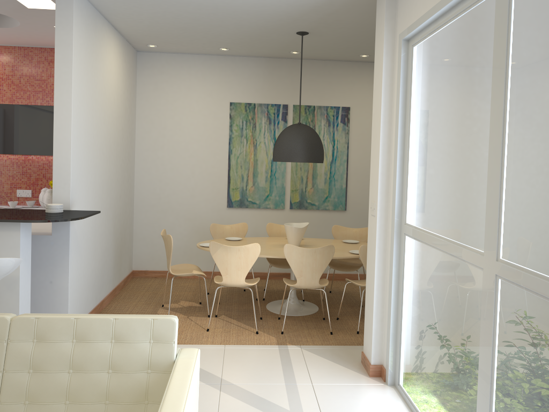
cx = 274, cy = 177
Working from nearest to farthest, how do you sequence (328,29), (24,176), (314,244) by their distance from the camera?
(328,29)
(314,244)
(24,176)

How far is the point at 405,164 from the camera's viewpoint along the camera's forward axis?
357 cm

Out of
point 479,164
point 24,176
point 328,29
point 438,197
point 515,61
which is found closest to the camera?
point 515,61

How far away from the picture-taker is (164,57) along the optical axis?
21.9 feet

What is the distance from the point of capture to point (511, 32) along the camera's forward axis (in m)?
2.21

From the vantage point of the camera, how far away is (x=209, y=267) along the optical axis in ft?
22.4

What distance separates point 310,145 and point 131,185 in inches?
108

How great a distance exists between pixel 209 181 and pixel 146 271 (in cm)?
157

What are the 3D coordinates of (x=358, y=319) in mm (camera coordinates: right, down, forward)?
(855, 1438, 4807)

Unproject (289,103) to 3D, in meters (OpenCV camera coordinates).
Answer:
(0.22, -1.07, 6.82)

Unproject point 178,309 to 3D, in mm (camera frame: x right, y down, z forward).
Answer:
(-1090, 1492, 5375)

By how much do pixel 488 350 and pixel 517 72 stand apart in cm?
133

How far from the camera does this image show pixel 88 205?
474 cm

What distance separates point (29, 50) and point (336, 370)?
5.80 metres

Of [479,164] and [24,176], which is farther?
[24,176]

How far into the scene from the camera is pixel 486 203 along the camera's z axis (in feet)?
7.78

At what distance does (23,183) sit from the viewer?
21.7 ft

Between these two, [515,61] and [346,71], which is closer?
[515,61]

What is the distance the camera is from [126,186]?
20.6 ft

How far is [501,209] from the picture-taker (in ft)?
7.38

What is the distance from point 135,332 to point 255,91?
16.2 ft

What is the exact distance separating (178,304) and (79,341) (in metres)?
3.37

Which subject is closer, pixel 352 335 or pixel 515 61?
pixel 515 61
